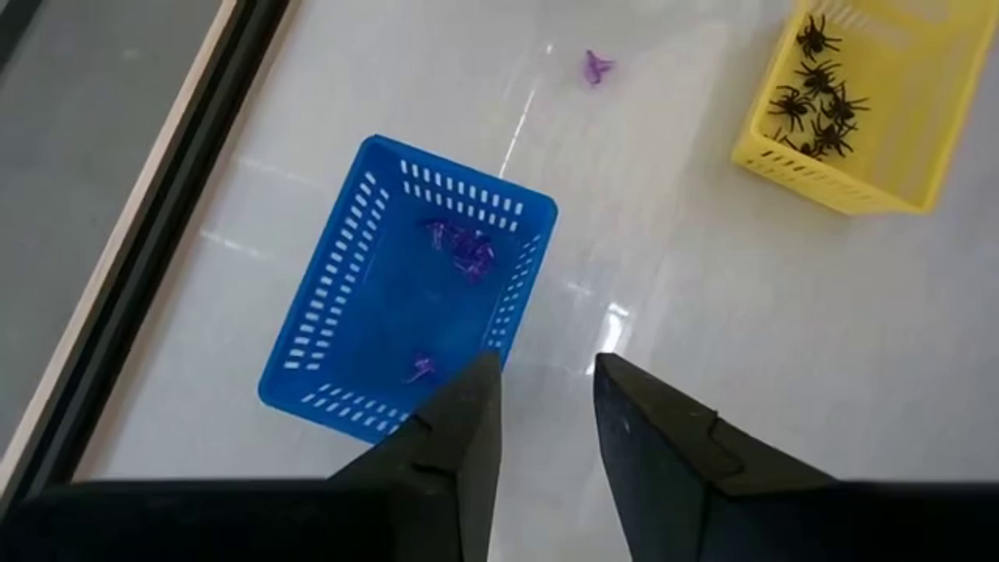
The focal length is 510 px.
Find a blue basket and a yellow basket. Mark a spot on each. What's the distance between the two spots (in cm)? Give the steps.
Blue basket: at (386, 306), depth ≈ 31.6 cm
Yellow basket: at (913, 46), depth ≈ 33.9 cm
Gap in the image plane ≈ 39.3 cm
Depth gap = 33.9 - 31.6 = 2.3 cm
Distance = sqrt(gap in the image plane^2 + depth gap^2) = sqrt(39.3^2 + 2.3^2) = 39.4 cm
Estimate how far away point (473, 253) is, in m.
0.32
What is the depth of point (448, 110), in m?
0.34
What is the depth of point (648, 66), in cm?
34.9
